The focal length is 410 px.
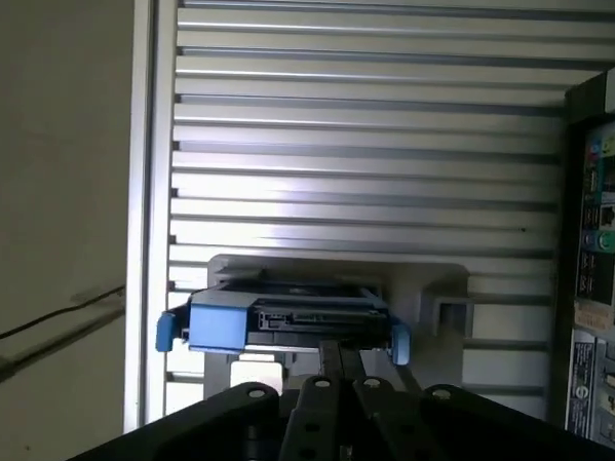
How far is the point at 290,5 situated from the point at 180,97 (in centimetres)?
12.3

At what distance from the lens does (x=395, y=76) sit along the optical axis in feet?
1.135

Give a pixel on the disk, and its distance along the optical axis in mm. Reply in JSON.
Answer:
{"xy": [284, 320], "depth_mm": 194}

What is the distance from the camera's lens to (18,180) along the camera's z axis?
1.186 m

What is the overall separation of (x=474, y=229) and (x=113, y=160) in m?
1.096

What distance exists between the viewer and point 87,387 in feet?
3.822

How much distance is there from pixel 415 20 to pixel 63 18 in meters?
1.246

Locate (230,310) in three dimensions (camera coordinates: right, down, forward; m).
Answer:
(-0.036, 0.037, 0.189)

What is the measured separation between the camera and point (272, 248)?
350 millimetres

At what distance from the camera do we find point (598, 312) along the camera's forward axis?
1.014ft

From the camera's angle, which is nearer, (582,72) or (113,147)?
(582,72)

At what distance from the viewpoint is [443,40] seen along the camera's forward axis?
346mm

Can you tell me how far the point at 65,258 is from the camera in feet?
3.835

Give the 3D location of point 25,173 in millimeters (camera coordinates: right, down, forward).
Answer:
(-834, -170, 1185)

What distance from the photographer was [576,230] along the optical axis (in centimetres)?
34.2

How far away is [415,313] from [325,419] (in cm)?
26.6

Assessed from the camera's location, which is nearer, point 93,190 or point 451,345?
point 451,345
